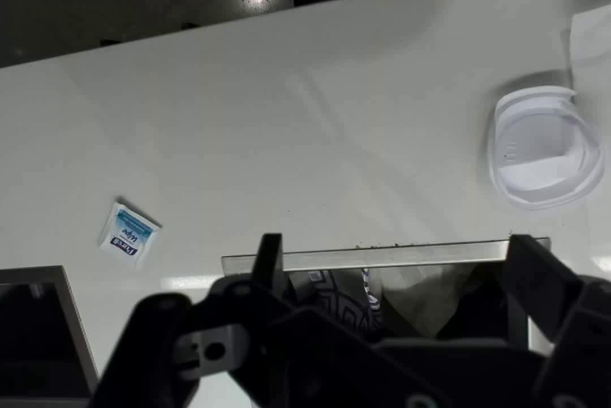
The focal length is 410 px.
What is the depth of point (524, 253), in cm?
14.5
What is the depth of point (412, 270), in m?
0.551
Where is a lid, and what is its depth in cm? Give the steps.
Pixel: (545, 146)
Opposite edges: (523, 89), (559, 204)
Apparent span = sqrt((559 - 523)^2 + (204 - 89)^2) = 121 px
True span: about 9.0 cm
Depth = focal length * true span / apparent span = 410 * 9.0 / 121 = 30.5 cm
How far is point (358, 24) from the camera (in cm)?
32.1
